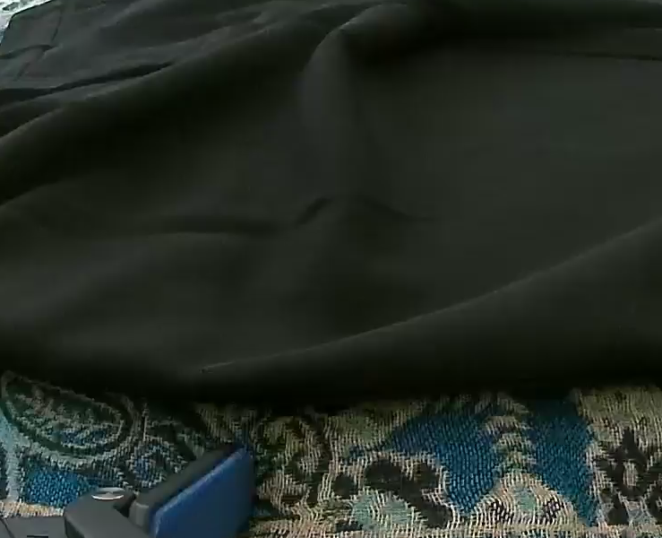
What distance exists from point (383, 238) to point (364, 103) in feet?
0.24

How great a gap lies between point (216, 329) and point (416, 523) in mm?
74

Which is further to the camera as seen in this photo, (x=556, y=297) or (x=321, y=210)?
(x=321, y=210)

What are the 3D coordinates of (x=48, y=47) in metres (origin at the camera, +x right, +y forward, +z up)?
(-0.191, 0.398, 0.143)

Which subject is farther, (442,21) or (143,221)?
(442,21)

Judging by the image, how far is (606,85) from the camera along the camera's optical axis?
260mm

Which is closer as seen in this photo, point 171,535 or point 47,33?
point 171,535

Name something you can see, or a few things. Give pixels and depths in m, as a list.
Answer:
- patterned throw (442,490): 0.133 m
- black pants (478,177): 0.218 m

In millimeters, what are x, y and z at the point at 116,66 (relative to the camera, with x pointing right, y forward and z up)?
(-119, 338, 107)

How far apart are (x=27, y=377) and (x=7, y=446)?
0.076ft

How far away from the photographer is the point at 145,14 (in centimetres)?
39.7

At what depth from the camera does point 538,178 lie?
0.707 feet

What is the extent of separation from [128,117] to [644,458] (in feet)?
0.73

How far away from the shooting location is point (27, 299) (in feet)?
0.62

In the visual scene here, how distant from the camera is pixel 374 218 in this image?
20.4cm

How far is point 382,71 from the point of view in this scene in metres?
0.27

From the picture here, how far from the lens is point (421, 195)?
21.3cm

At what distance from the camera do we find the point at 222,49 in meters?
0.28
